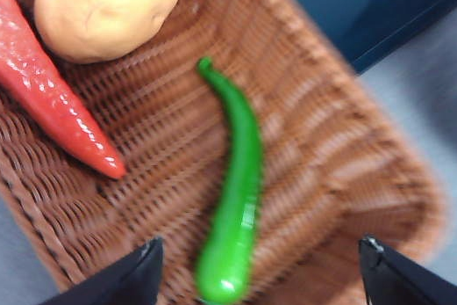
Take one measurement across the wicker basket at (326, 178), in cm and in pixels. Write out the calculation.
Actual span ≈ 20.1 cm
Opposite edges: (59, 287), (345, 64)
Span in pixels = sqrt((345 - 59)^2 + (287 - 64)^2) = 363 px
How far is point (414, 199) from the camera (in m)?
0.23
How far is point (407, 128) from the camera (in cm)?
29.9
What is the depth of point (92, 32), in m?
0.24
